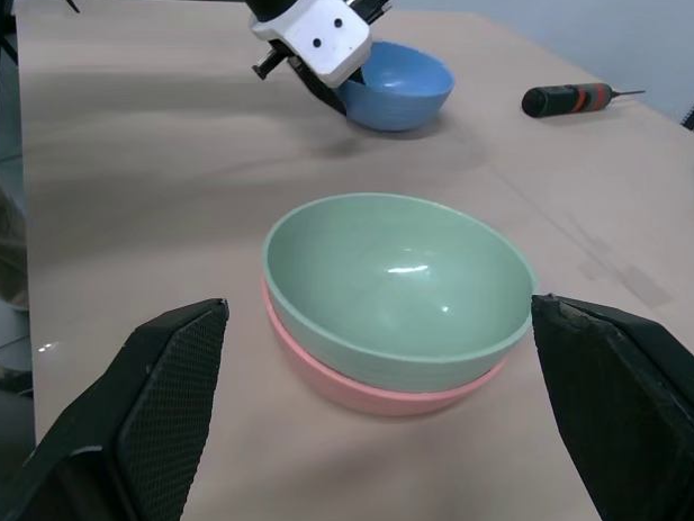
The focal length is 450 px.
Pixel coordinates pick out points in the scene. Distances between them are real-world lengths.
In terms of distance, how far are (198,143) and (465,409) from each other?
0.983 ft

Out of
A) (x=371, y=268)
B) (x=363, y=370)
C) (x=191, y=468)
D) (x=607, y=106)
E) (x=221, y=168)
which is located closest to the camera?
(x=191, y=468)

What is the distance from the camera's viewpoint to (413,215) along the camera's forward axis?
0.910 feet

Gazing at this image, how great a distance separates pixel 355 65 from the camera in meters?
0.314

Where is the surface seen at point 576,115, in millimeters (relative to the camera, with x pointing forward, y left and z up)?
(587, -302, 192)

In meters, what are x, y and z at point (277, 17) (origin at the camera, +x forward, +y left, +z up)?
(0.315, 0.050, 0.173)

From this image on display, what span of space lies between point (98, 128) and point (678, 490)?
1.424 feet

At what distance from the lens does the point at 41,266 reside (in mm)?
267

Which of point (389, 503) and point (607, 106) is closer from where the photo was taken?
point (389, 503)

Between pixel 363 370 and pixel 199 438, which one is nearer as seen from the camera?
pixel 199 438

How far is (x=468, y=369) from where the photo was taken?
18.5 cm

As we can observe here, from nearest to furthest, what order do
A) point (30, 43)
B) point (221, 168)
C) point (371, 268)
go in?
point (371, 268)
point (221, 168)
point (30, 43)

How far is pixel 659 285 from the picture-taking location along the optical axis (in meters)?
0.360

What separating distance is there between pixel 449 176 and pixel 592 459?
362mm

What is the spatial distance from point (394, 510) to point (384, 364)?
0.075 metres

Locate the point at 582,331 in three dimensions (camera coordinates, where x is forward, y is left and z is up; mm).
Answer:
(79, -42, -13)

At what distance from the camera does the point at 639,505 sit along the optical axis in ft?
0.211

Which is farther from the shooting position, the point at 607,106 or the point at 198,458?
the point at 607,106

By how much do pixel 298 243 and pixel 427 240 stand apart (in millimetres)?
85

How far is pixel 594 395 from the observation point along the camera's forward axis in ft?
0.245

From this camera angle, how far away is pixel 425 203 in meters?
0.274

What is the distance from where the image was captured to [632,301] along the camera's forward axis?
34.0 cm

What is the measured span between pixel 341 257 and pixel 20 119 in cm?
31.1
